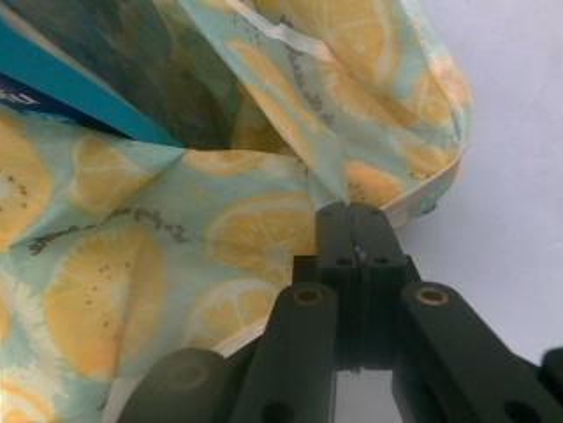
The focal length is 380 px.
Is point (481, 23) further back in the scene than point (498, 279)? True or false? True
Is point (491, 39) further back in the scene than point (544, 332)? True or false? True
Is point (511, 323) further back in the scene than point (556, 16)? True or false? False
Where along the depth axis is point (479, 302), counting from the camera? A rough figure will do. 18 cm
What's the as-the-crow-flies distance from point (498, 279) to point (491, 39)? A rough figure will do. 13 cm
